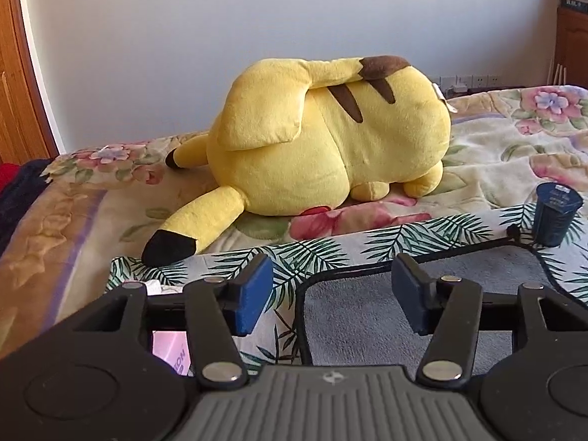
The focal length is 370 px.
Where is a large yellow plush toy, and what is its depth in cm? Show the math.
Position in the image: (302, 135)
Edges: (262, 60), (303, 211)
Span in the image = √((303 − 262)² + (211 − 60)²) = 156 px
True span ≈ 22.8 cm
Distance = focal length × true span / span in the image = 370 × 22.8 / 156 = 54.1 cm
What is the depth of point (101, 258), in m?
0.457
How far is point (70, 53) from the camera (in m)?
1.264
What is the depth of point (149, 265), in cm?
42.0
